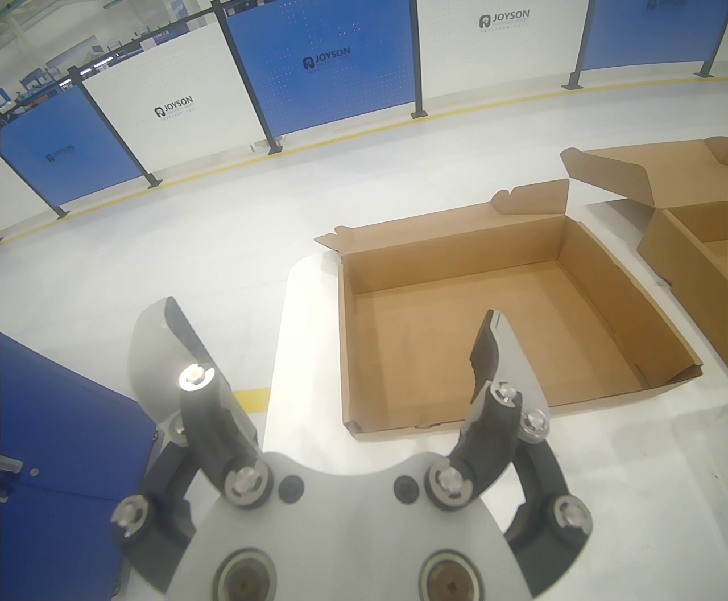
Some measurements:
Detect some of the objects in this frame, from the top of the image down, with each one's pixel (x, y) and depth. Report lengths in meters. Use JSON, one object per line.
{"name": "white partition panel", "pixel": [465, 45], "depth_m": 2.246}
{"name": "blue partition panel", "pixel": [307, 63], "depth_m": 2.314}
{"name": "white partition panel", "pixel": [185, 98], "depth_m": 2.457}
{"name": "open cardboard box", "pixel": [416, 293], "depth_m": 0.396}

